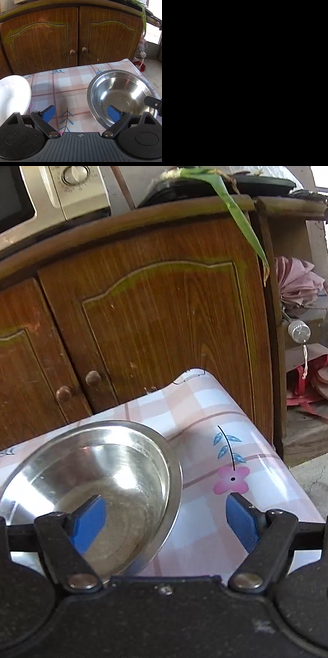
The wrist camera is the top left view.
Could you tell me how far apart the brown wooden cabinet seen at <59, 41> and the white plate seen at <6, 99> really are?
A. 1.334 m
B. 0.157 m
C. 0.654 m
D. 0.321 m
D
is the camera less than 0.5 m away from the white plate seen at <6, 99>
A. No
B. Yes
B
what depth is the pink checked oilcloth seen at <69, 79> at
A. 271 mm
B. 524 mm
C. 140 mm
A
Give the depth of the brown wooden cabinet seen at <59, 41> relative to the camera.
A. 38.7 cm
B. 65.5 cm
A
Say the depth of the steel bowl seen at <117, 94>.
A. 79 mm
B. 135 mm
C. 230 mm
C
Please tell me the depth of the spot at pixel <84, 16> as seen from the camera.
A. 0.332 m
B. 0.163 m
A
